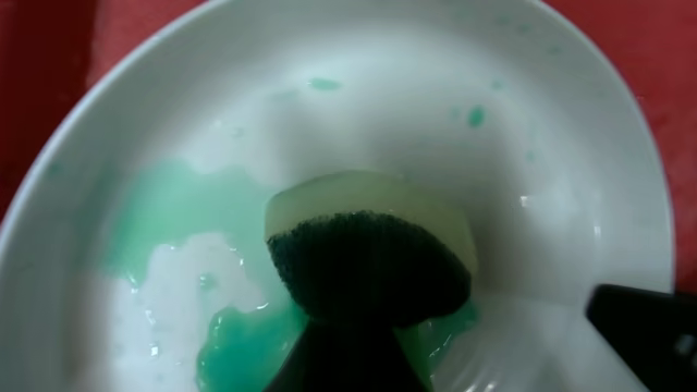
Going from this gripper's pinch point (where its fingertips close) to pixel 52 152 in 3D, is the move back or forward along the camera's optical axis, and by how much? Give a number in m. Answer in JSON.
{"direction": "back", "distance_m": 0.020}

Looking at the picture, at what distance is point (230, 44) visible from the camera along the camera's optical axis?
8.6 cm

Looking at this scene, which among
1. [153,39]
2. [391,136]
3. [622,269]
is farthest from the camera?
[622,269]

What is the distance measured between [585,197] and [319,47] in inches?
4.14

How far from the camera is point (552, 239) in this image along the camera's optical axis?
0.124 m

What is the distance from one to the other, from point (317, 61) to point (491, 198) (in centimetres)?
7.0

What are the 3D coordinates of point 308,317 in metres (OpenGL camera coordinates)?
(-0.011, -0.034, -0.099)

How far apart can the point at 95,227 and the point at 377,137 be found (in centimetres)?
7.5

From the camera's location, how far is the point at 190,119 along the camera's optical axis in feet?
0.289

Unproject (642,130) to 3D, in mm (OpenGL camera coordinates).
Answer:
(102, 24, -122)

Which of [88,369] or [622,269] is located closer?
[88,369]

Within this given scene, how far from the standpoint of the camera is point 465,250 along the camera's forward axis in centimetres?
11.5

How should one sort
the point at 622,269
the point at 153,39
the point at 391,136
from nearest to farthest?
the point at 153,39 → the point at 391,136 → the point at 622,269

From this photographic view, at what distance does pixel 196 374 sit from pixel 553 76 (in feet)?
0.465

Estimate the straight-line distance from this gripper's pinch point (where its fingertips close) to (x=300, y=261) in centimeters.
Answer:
2.1

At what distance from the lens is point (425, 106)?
0.344 ft

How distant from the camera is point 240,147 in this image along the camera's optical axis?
0.092 m

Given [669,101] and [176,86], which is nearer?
[176,86]

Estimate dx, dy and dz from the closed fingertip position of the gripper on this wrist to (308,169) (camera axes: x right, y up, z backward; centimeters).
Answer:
(-1.0, 4.1, -0.2)

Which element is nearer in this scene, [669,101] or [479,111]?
[479,111]

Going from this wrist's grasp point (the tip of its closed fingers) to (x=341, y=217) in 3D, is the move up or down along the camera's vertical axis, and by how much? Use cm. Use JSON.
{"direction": "up", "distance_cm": 2.8}

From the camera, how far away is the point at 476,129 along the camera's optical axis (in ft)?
0.361

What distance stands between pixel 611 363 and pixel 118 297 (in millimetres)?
161

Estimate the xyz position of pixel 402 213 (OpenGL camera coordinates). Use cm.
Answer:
(1.6, -0.5, -10.6)

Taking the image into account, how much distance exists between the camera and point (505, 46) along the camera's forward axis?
0.108 meters

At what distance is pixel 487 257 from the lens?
0.387 feet
